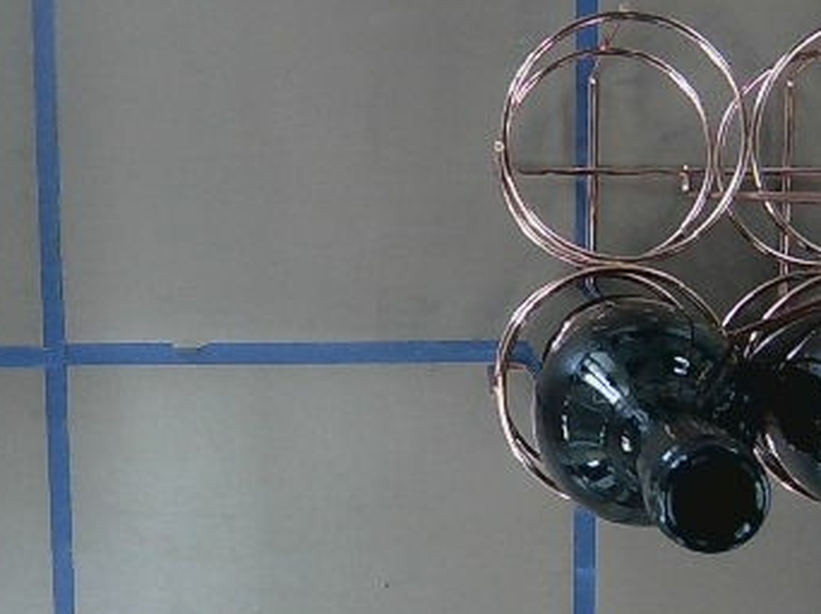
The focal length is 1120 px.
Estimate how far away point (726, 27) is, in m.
0.493
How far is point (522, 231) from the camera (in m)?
0.503
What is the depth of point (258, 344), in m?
0.511
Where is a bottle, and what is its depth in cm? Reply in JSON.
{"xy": [666, 428], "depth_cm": 28.4}
